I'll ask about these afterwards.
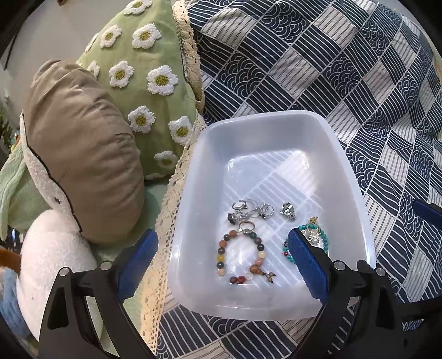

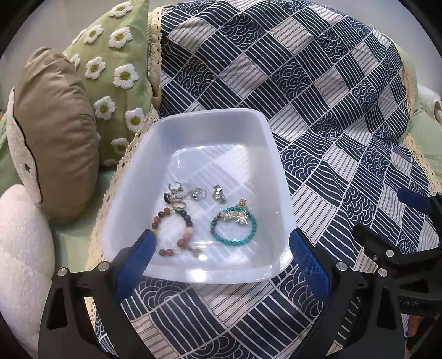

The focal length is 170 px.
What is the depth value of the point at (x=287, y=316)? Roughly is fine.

approximately 143 millimetres

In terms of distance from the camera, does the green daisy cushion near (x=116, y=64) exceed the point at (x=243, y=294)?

yes

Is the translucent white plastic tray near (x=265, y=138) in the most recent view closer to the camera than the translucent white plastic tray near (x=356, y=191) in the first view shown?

no

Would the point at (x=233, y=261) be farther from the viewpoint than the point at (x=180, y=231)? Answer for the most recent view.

no

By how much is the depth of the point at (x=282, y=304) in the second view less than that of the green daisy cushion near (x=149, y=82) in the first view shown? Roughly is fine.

45 millimetres

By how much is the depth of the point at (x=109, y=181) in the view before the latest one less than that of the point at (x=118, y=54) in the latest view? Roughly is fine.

28 millimetres

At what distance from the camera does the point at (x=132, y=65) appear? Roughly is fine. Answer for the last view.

approximately 212 millimetres

